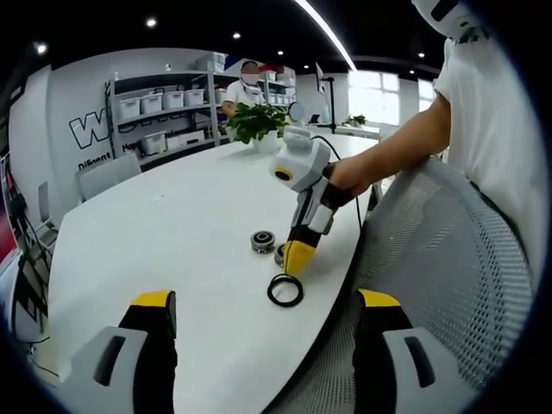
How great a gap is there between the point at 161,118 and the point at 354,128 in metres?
3.742

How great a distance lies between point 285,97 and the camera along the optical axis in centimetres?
385.0

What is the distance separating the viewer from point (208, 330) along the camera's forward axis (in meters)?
0.176

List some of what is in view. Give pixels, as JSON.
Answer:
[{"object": "mesh chair", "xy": [448, 285]}, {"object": "rings", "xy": [285, 291]}]

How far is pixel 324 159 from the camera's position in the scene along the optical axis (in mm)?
229

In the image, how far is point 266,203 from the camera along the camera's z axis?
457 millimetres

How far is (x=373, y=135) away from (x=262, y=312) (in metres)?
3.855

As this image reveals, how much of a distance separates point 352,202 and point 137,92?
2943 mm

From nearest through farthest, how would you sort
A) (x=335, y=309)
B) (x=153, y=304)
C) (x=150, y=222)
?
(x=153, y=304) < (x=335, y=309) < (x=150, y=222)

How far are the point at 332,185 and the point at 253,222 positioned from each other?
201 mm

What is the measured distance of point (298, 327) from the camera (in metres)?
0.181

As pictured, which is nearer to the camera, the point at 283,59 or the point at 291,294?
the point at 291,294

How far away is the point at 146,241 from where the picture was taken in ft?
1.084

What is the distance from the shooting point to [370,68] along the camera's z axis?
3591 millimetres

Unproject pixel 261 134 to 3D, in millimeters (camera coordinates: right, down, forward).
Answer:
(-56, -405, 923)

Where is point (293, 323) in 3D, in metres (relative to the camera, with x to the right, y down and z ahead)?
(0.026, 0.134, 0.186)

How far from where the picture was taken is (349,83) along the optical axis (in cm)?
427.2

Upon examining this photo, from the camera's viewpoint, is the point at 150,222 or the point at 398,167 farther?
the point at 150,222
